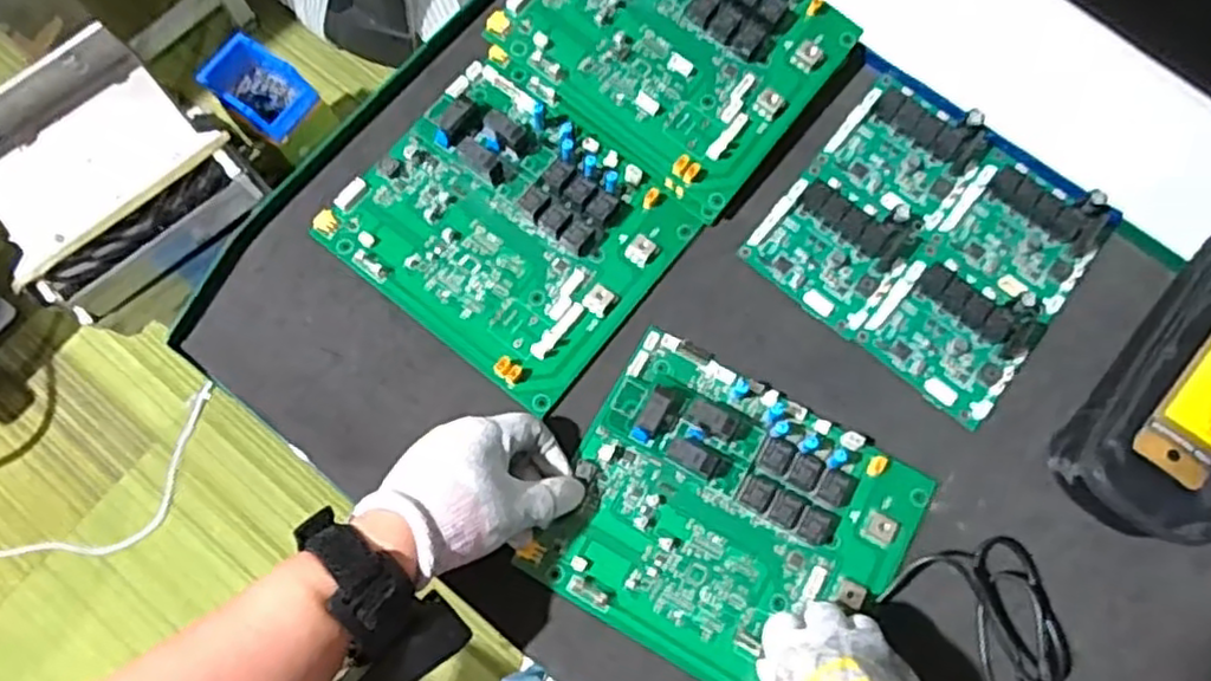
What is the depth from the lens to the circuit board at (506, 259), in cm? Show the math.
Edge pixels: (403, 136), (628, 317)
Real size parallel to the image plane ≈ 19.1 cm
Size in pixels = √((628 - 403)² + (317 - 136)²) = 289 px
Focal length ≈ 790 px
Distance from the camera = focal length · real size / size in pixels = 790 · 19.1 / 289 = 52.2 cm
